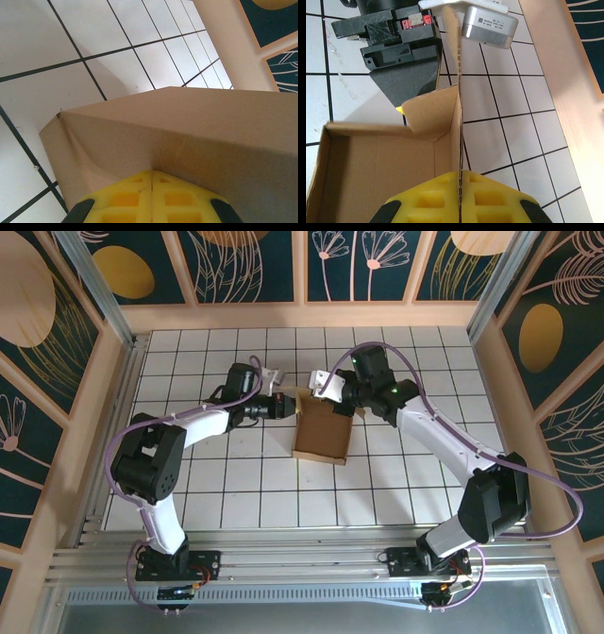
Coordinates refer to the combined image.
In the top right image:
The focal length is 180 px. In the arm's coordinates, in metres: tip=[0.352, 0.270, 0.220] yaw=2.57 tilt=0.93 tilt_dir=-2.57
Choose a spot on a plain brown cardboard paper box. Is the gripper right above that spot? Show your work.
Plain brown cardboard paper box: at (376, 172)
Spot straight below the gripper: (389, 181)
Gap right in the image ≈ -0.018 m
Gap up in the image ≈ 0.012 m
Image right, in the arm's axes = (cos(yaw), sin(yaw)) = (cos(2.57), sin(2.57)) = (-0.841, 0.541)
Image up, in the arm's axes = (-sin(yaw), cos(yaw)) = (-0.541, -0.841)
Move = gap right × image right + gap up × image up = -0.018 × (-0.841, 0.541) + 0.012 × (-0.541, -0.841) = (0.009, -0.020) m
New position = tip + move = (0.352, 0.270) + (0.009, -0.020) = (0.361, 0.250) m
Distance to move = √(0.009² + (-0.020)²) = 0.022 m
Lined up (within 0.02 m)? 0.022 ≥ 0.02, so no
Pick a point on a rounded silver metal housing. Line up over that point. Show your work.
Rounded silver metal housing: at (473, 36)
Spot straight below the gripper: (389, 181)
Gap right in the image ≈ 0.020 m
Gap up in the image ≈ 0.107 m
Image right, in the arm's axes = (cos(yaw), sin(yaw)) = (cos(2.57), sin(2.57)) = (-0.841, 0.541)
Image up, in the arm's axes = (-sin(yaw), cos(yaw)) = (-0.541, -0.841)
Move = gap right × image right + gap up × image up = 0.020 × (-0.841, 0.541) + 0.107 × (-0.541, -0.841) = (-0.075, -0.079) m
New position = tip + move = (0.352, 0.270) + (-0.075, -0.079) = (0.277, 0.191) m
Distance to move = √((-0.075)² + (-0.079)²) = 0.109 m
Lined up before moving (within 0.02 m)? 0.109 ≥ 0.02, so no
